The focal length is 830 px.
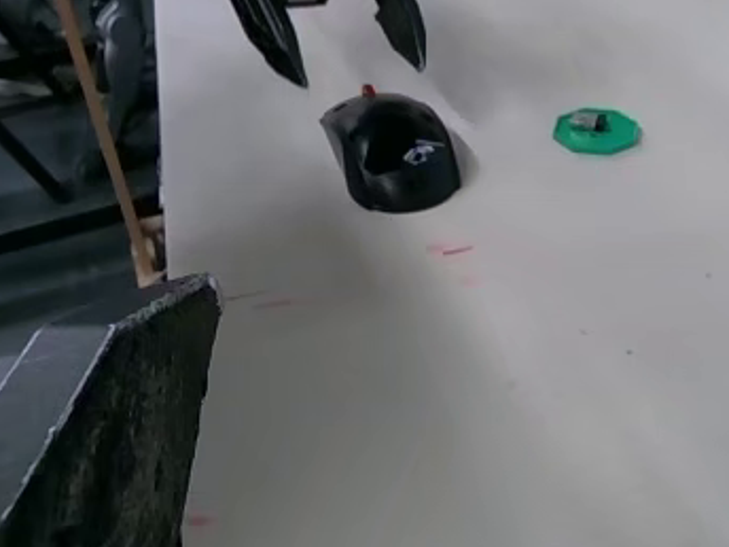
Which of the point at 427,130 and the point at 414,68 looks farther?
the point at 414,68

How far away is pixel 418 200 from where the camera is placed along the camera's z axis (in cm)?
41.4

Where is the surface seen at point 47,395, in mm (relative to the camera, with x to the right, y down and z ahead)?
(-25, 10, 69)

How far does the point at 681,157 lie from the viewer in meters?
0.43

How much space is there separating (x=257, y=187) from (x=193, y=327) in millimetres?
363

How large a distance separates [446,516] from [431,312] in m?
0.10

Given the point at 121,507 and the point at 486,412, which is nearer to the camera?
the point at 121,507

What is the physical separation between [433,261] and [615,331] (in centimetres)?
9.2

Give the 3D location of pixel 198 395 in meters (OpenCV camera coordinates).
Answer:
(-0.019, 0.014, 0.095)

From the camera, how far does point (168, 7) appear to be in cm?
69.8

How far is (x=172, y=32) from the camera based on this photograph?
2.114 ft

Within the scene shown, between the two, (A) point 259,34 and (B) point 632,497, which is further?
(A) point 259,34

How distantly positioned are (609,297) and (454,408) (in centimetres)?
8.9

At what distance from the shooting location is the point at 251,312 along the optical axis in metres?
0.37

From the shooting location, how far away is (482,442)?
0.967 feet

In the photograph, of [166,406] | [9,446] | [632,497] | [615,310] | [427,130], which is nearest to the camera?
[9,446]

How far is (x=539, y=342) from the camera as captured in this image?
33.1 centimetres

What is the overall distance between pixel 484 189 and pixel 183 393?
0.35m

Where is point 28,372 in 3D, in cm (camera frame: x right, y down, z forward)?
(-2.8, 0.8, 7.1)

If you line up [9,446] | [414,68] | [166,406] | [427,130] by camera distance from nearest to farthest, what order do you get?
[9,446] → [166,406] → [427,130] → [414,68]

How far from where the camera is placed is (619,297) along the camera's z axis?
0.35m

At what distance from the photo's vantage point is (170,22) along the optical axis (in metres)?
0.67

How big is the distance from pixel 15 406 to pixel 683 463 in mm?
255
